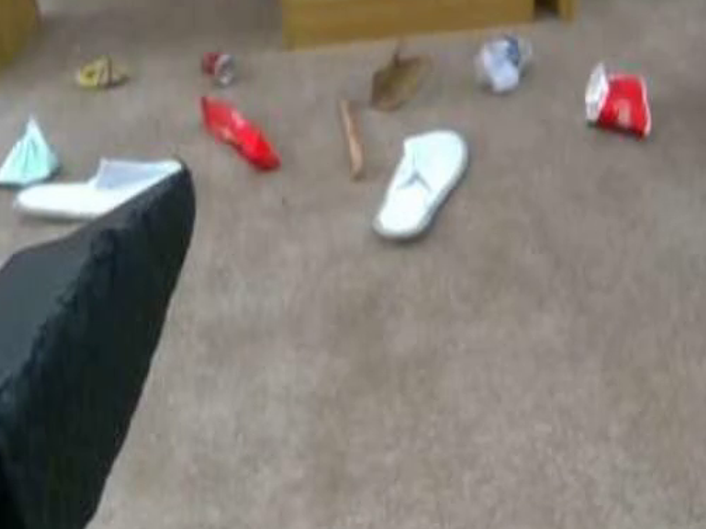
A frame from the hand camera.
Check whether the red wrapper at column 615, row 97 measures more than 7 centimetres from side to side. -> yep
